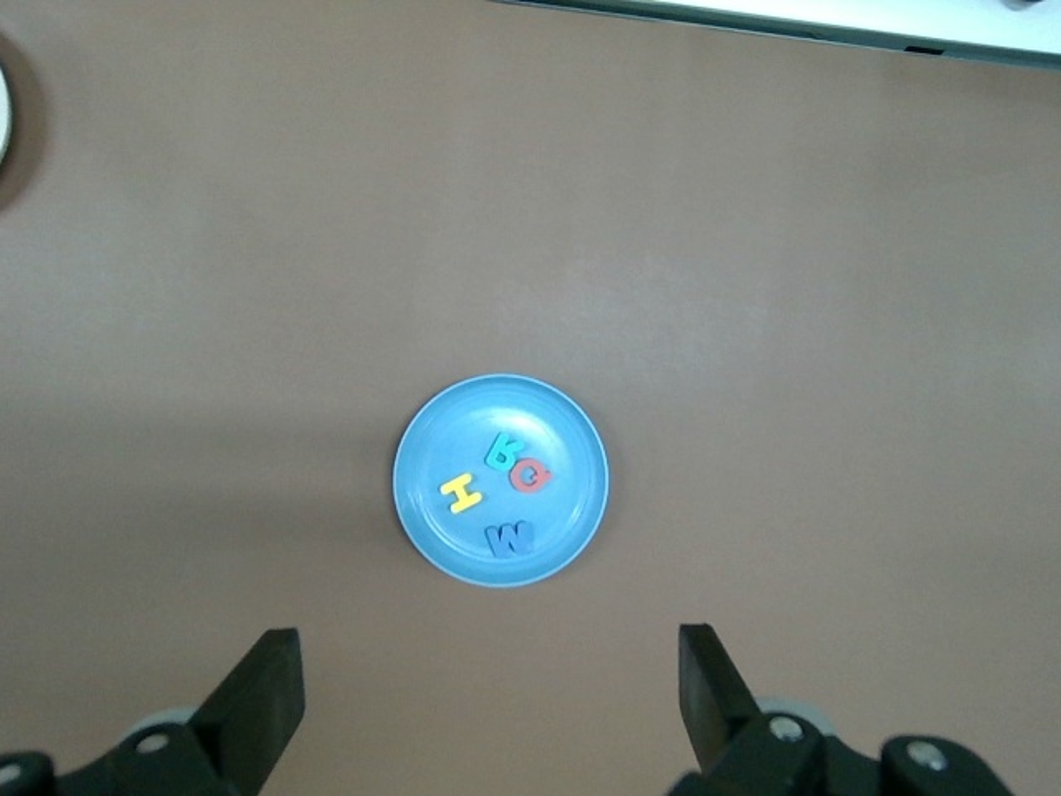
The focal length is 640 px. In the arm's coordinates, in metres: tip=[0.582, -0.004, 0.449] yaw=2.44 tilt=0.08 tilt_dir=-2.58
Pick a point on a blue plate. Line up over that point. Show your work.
Blue plate: at (499, 463)
Going straight down, the gripper lands at: (506, 446)
Offset right in the picture ~ -0.007 m
Offset up in the picture ~ -0.015 m
Picture right, in the arm's axes = (cos(yaw), sin(yaw)) = (cos(2.44), sin(2.44)) = (-0.764, 0.645)
Picture up, in the arm's axes = (-sin(yaw), cos(yaw)) = (-0.645, -0.764)
Move = offset right * picture right + offset up * picture up = -0.007 * (-0.764, 0.645) + (-0.015) * (-0.645, -0.764) = (0.015, 0.007) m
New position = tip + move = (0.582, -0.004) + (0.015, 0.007) = (0.597, 0.003) m
Length of the move = sqrt(0.015**2 + 0.007**2) = 0.017 m
Lined up already (within 0.02 m)? 0.017 < 0.02, so yes
